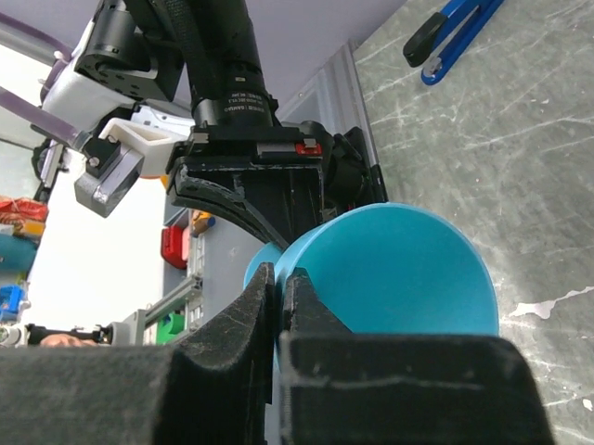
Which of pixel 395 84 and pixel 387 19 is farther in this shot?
pixel 387 19

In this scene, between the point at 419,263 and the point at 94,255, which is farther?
the point at 94,255

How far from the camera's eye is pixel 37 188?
3019 mm

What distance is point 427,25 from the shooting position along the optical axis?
494 mm

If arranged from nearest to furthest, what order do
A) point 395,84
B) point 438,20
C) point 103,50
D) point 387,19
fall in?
point 103,50, point 438,20, point 395,84, point 387,19

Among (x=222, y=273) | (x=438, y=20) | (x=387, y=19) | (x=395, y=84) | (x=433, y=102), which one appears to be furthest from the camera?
(x=222, y=273)

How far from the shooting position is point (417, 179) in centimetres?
51.1

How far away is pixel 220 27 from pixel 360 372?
27.8 centimetres

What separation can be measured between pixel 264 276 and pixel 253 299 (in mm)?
22

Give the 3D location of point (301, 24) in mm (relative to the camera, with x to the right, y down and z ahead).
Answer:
(7, -334, 675)

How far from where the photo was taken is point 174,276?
270.7 centimetres

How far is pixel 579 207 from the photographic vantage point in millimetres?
356

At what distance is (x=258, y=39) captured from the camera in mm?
697

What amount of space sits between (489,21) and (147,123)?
44.1 cm

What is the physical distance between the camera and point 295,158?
278 millimetres

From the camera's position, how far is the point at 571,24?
1.340 ft

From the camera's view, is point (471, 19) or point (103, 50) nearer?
point (103, 50)

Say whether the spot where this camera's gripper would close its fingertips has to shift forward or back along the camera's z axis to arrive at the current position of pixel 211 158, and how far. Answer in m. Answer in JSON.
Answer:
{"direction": "forward", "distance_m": 0.110}

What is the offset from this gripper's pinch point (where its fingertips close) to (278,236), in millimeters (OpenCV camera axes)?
(-9, -8, 132)

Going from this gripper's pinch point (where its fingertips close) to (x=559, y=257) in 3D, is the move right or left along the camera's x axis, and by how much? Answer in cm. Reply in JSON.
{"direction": "right", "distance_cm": 24.1}

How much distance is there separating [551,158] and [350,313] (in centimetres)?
32.3

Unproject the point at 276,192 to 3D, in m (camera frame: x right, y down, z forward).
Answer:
(-0.014, -0.021, 0.281)

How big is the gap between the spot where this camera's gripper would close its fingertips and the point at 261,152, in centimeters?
13.7

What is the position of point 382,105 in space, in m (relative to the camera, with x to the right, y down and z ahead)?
(0.129, -0.176, 0.600)

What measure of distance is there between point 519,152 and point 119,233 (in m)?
2.61

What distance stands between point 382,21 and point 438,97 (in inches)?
9.46

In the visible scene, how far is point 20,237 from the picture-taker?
256.8 centimetres
